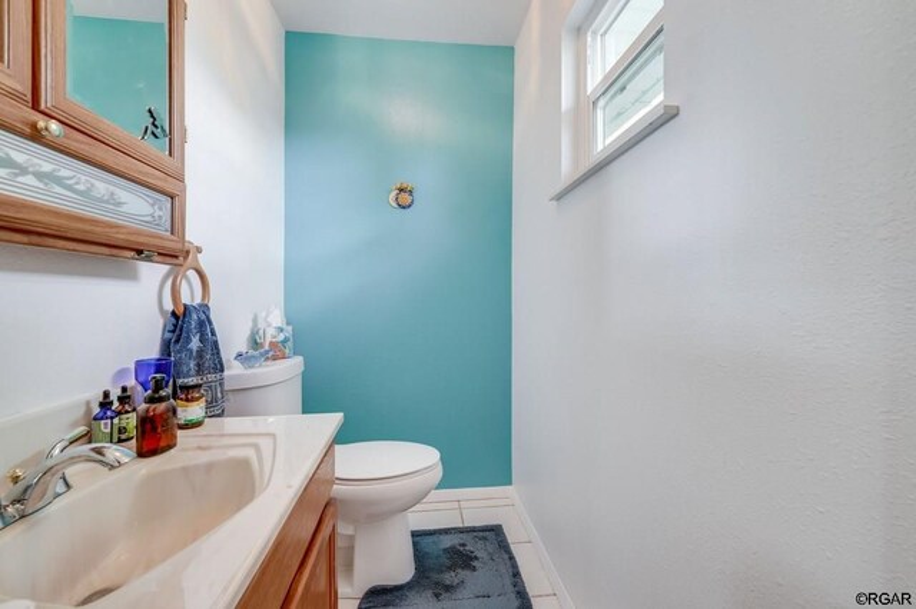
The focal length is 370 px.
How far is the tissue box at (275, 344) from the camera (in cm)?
161.6
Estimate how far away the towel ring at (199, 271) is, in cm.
107.8
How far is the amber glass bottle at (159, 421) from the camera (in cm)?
74.3
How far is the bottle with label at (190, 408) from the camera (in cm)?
89.6
